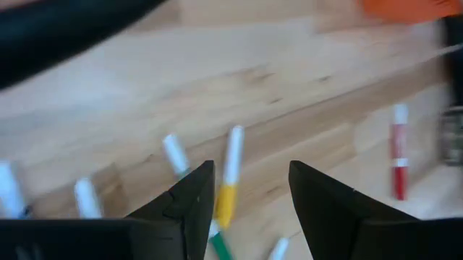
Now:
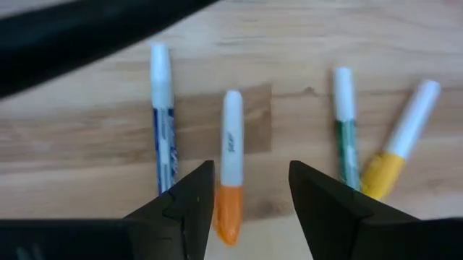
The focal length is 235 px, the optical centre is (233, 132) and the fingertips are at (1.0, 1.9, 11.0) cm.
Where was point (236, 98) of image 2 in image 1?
[85, 184]
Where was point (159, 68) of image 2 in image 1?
[6, 183]
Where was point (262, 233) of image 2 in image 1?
out of view
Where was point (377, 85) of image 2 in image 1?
[200, 139]
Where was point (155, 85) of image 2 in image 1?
[6, 197]
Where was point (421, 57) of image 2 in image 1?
[224, 112]
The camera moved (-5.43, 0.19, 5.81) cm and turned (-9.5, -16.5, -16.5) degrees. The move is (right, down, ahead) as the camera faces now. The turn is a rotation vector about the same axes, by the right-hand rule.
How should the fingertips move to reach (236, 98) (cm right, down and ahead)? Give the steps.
Match in image 1: (85, 184)
Lens distortion: small
Corrected for the turn = (85, 184) rotated by (9.5, 16.5, 16.5) degrees = (165, 111)
Shift in x = 165 − 236 = -71 px
Pixels from centre = 165 − 233 = -68 px
Depth = (focal length × move right − pixels from centre × move ahead) / shift = (235 × (-5.43) − (-68) × 5.81) / (-71) = (-1276.05 − (-395.08)) / (-71) = -880.97 / (-71) = 12.4 cm
Right of the camera = (x − centre x) × depth / focal length = (236 − 233) × 12.4 / 235 = 0.2 cm
Down from the camera = (y − centre y) × depth / focal length = (98 − 132) × 12.4 / 235 = -1.8 cm
Offset = (right, down, depth) − fingertips = (0.2, -1.8, 12.4) − (1.0, 1.9, 11.0) = (-0.8, -3.7, 1.4) cm
Between the fingers? no
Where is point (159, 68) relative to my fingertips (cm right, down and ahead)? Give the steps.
Match in image 1: (6, 183)
Lens distortion: small
Corrected for the turn = (6, 183) rotated by (9.5, 16.5, 16.5) degrees = (111, 93)
Shift in x = 111 − 159 = -48 px
Pixels from centre = 111 − 233 = -122 px
Depth = (focal length × move right − pixels from centre × move ahead) / shift = (235 × (-5.43) − (-122) × 5.81) / (-48) = (-1276.05 − (-708.82)) / (-48) = -567.23 / (-48) = 11.8 cm
Right of the camera = (x − centre x) × depth / focal length = (159 − 233) × 11.8 / 235 = -3.7 cm
Down from the camera = (y − centre y) × depth / focal length = (68 − 132) × 11.8 / 235 = -3.2 cm
Offset = (right, down, depth) − fingertips = (-3.7, -3.2, 11.8) − (1.0, 1.9, 11.0) = (-4.7, -5.1, 0.8) cm
Between the fingers? no
